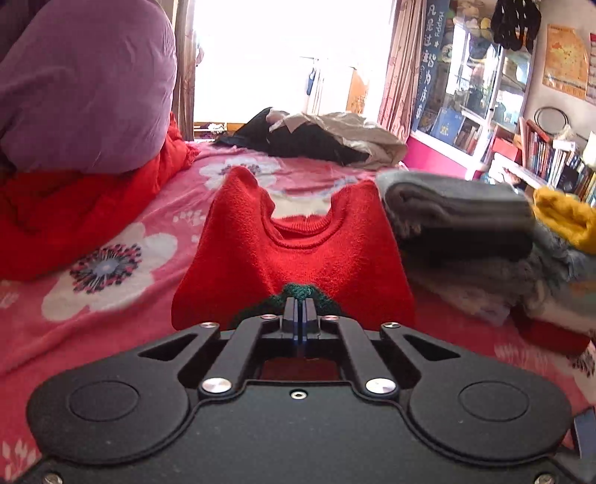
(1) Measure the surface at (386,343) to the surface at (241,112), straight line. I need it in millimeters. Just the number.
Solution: 3170
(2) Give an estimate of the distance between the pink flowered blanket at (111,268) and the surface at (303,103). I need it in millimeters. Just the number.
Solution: 3061
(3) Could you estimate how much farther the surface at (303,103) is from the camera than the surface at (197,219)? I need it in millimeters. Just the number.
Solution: 2451
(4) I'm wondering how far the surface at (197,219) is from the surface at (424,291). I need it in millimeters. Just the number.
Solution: 397
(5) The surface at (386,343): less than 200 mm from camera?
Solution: yep
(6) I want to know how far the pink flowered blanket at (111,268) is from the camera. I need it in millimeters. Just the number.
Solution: 338
